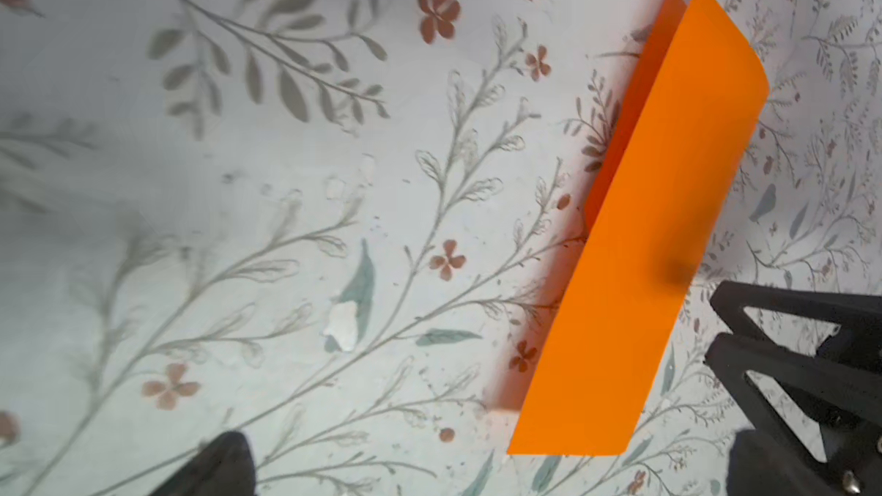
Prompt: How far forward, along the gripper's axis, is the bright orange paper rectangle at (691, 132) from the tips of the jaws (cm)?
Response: In the pointing direction, the distance still to close between the jaws and the bright orange paper rectangle at (691, 132) is 15.8 cm.

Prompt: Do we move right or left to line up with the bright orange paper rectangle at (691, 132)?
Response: With the gripper as reference, the bright orange paper rectangle at (691, 132) sits to the right.

